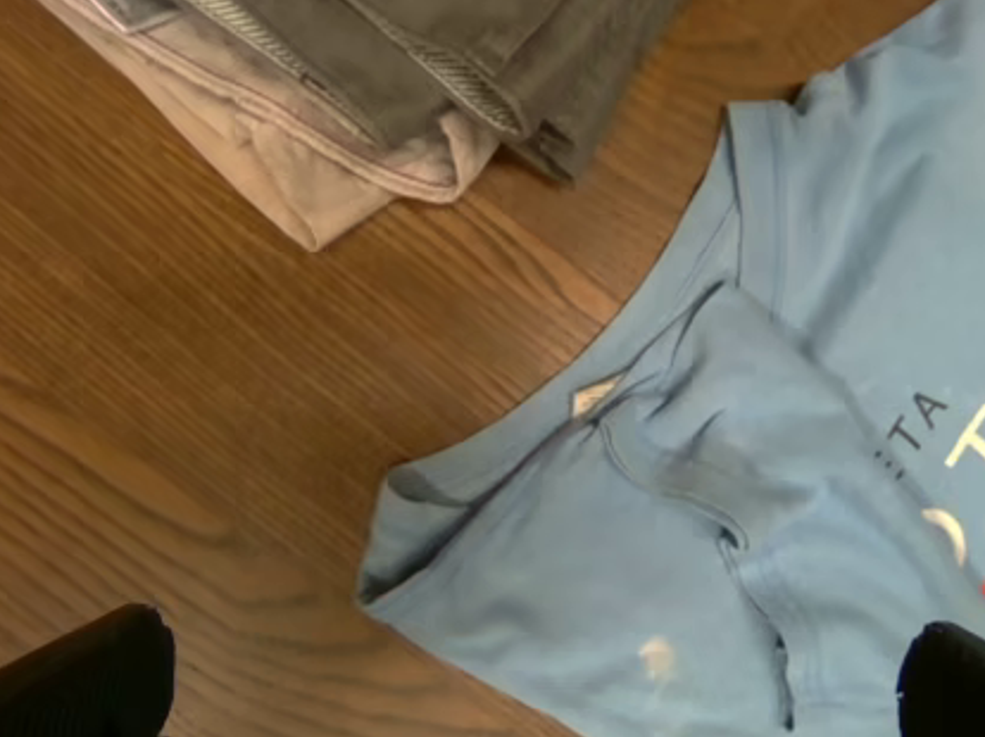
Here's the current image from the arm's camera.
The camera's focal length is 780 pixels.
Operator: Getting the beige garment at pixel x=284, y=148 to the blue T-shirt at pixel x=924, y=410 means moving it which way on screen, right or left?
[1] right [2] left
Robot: [1]
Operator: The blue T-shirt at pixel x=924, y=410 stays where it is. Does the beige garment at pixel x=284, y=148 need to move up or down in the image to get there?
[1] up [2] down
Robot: [2]
